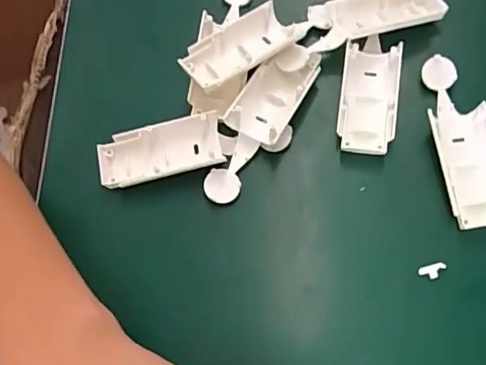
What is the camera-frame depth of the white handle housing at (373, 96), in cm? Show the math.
Edge pixels: (376, 36), (364, 154)
Actual size across the view ≈ 8.5 cm
Size in the image = √((376 − 364)² + (154 − 36)²) = 119 px
Focal length ≈ 510 px
Distance from the camera = focal length × actual size ÷ size in the image = 510 × 8.5 ÷ 119 = 36.4 cm
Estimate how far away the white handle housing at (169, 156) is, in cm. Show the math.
Edge pixels: (98, 168), (226, 138)
Actual size across the view ≈ 9.1 cm
Size in the image = √((226 − 98)² + (168 − 138)²) = 131 px
Distance from the camera = focal length × actual size ÷ size in the image = 510 × 9.1 ÷ 131 = 35.4 cm
